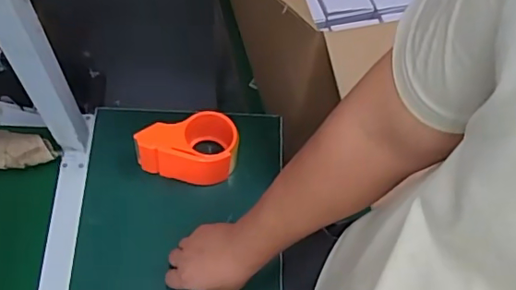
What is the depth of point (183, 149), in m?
0.728
